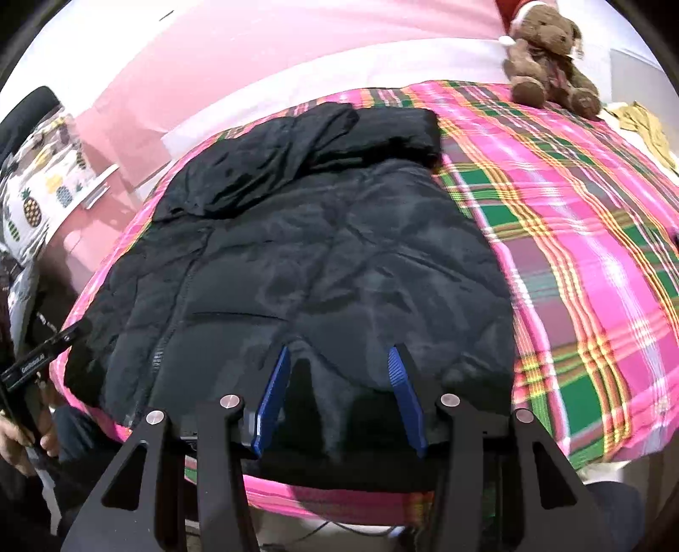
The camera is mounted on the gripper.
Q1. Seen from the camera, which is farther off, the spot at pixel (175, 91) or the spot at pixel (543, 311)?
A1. the spot at pixel (175, 91)

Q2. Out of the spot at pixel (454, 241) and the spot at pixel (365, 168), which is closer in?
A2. the spot at pixel (454, 241)

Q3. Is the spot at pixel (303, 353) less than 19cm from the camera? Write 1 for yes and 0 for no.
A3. 1

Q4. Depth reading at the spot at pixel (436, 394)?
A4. 7.8cm

